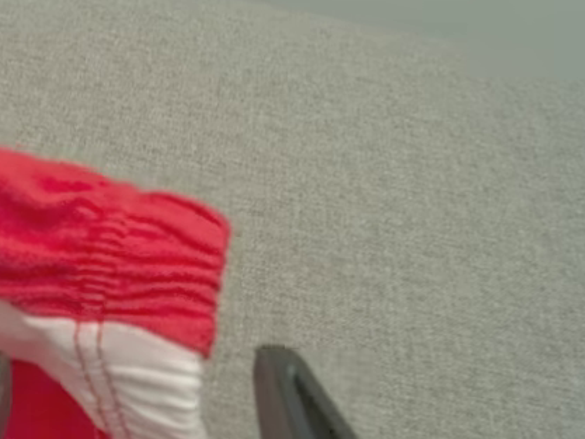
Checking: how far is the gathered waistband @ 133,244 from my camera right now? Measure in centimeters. 9.1 cm.
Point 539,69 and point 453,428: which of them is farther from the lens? Point 539,69 is further away.
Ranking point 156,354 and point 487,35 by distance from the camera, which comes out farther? Probably point 487,35.
